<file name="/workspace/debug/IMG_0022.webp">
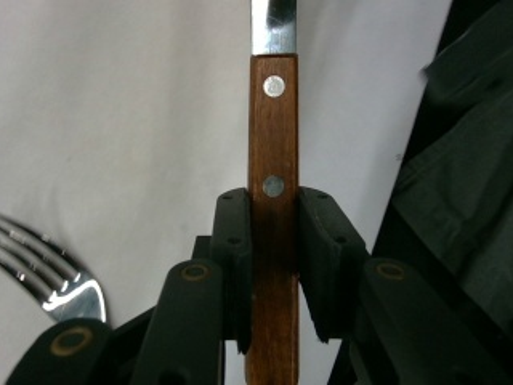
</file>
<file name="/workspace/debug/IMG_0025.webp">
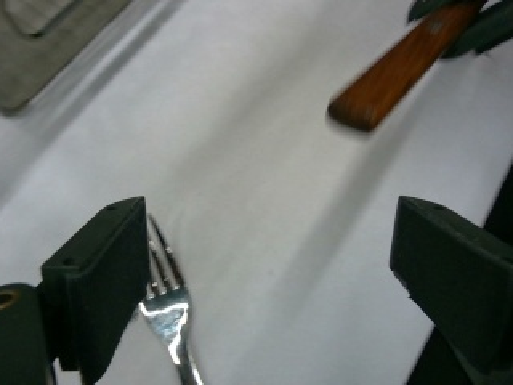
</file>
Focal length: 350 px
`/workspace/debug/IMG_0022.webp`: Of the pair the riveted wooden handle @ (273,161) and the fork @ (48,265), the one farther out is the fork.
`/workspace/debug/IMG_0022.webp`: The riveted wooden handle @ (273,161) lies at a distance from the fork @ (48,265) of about 11.7 centimeters.
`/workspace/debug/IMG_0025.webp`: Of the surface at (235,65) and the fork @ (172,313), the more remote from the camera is the surface at (235,65).
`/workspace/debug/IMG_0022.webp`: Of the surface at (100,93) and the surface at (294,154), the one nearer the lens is the surface at (294,154).
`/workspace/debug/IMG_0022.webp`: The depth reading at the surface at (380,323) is 5.6 centimeters.
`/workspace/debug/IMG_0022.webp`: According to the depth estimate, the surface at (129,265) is 15.1 centimeters from the camera.
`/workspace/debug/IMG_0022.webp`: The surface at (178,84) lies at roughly 15.3 centimeters from the camera.
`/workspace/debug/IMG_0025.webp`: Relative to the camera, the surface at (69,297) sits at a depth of 6.2 centimeters.
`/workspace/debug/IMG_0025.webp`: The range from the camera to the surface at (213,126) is 20.0 centimeters.
